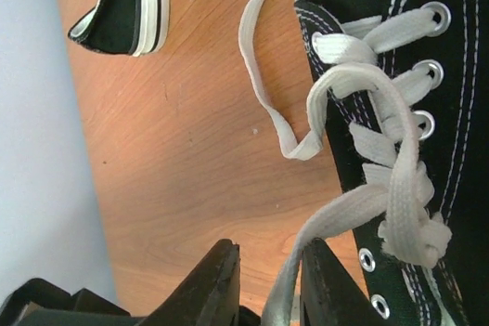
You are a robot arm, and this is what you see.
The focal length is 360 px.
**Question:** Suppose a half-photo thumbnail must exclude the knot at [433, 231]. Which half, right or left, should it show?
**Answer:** left

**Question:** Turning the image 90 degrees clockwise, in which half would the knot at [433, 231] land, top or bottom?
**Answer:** bottom

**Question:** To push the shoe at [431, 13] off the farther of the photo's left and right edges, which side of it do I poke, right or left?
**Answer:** right

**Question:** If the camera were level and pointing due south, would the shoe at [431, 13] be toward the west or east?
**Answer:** west

